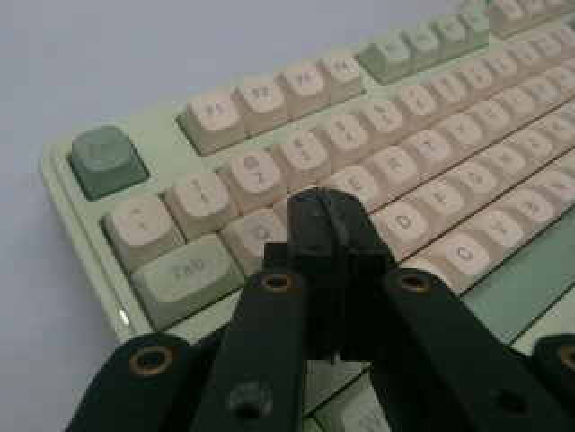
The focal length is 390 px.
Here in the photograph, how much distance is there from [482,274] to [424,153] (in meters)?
0.047

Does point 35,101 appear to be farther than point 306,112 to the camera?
Yes

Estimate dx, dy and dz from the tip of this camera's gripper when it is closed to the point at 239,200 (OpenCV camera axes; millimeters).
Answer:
(-22, -7, 9)

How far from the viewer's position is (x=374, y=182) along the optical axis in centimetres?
13.2

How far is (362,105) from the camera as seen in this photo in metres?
0.157

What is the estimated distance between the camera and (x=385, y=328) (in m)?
0.072

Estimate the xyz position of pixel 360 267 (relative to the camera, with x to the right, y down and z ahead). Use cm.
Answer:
(1.4, 1.0, 7.8)

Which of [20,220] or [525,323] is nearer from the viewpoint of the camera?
[525,323]

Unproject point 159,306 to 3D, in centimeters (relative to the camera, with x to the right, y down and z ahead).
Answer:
(-3.3, 2.3, 10.0)

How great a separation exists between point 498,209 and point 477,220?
0.012 metres

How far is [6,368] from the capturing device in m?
0.115

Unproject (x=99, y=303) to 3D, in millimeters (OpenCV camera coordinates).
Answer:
(-51, 24, 104)

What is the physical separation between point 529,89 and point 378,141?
0.285 ft

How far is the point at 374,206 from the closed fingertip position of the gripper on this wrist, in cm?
3.0

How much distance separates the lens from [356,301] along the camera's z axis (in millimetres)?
79

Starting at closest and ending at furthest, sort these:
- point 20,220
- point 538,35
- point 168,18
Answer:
point 20,220 < point 538,35 < point 168,18

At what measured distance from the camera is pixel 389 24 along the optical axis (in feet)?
0.821

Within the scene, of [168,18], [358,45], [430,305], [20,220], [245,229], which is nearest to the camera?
[430,305]

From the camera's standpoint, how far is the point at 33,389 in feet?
0.369

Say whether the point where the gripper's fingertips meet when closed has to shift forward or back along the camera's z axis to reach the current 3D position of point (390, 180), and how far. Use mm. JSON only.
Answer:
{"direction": "forward", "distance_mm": 23}

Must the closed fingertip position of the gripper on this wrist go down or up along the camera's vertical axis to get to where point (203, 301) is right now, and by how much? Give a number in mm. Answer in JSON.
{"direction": "down", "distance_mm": 21}

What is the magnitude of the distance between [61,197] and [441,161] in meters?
0.128

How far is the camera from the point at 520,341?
116 mm

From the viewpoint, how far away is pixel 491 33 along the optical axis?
0.667ft

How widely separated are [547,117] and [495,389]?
0.529 ft

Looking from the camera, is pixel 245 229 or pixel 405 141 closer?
pixel 245 229

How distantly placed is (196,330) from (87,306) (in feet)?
0.173
